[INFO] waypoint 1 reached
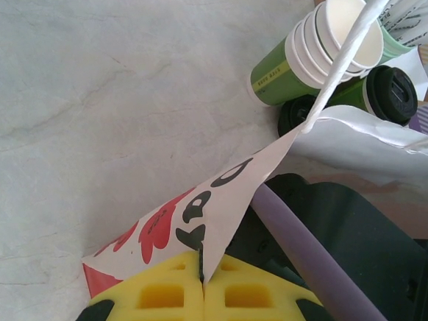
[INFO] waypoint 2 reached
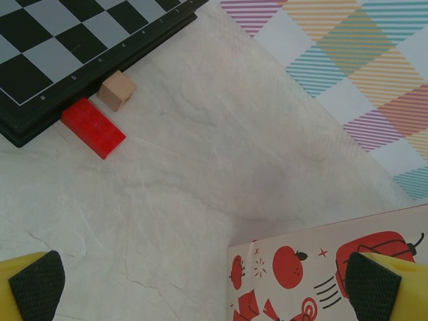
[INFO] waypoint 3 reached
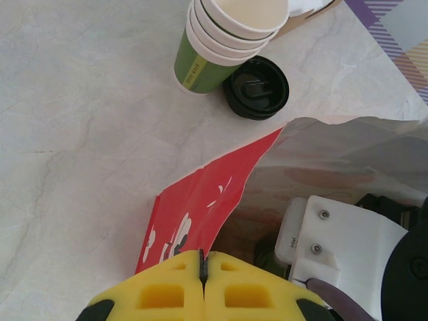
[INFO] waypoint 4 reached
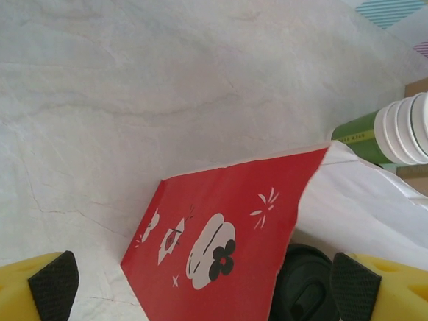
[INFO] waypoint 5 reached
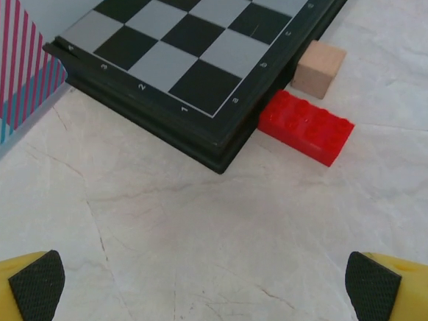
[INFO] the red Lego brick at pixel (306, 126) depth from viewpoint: 21.8 cm
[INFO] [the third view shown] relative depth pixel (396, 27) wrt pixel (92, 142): 27.6 cm
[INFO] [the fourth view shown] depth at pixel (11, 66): 29.4 cm
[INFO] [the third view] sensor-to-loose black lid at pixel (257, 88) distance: 40.5 cm
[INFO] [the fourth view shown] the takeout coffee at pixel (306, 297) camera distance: 26.5 cm
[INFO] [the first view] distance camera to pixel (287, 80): 35.3 cm
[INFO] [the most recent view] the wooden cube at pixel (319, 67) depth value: 22.7 cm
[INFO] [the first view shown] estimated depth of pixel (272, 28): 47.4 cm
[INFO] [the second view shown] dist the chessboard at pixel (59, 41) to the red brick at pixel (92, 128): 9.7 cm
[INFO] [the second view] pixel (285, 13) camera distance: 50.5 cm
